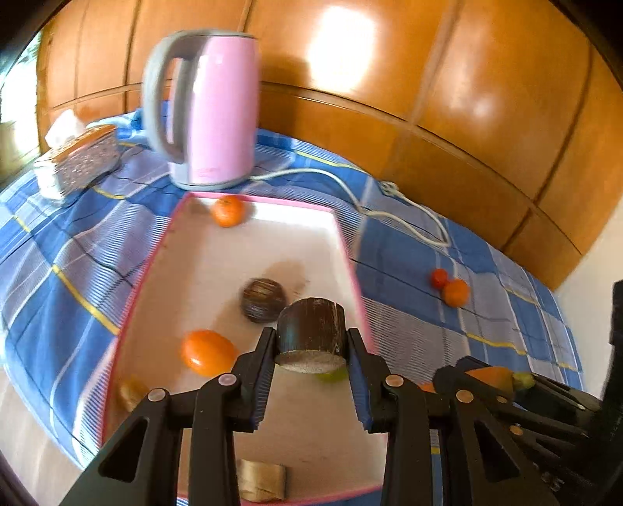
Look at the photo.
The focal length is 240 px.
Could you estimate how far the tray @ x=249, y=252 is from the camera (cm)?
I'd say 25 centimeters.
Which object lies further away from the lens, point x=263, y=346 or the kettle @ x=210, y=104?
The kettle @ x=210, y=104, by depth.
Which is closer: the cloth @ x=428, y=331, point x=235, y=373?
Looks like point x=235, y=373.
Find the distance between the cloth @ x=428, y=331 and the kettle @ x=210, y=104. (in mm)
About 378 millimeters.
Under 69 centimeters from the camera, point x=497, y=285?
yep
